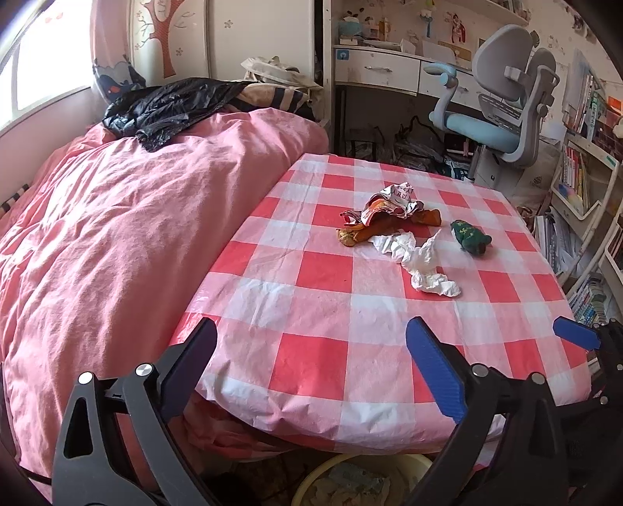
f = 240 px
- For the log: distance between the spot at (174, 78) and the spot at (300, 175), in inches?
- Roughly 49.6 inches.
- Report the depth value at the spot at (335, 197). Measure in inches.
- Depth: 14.6 inches.
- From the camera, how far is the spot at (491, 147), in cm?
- 55.5 centimetres or so.
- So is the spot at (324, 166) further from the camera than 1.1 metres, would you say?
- no
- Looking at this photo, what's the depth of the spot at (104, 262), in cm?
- Its depth is about 18.7 centimetres.
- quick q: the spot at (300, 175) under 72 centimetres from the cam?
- yes
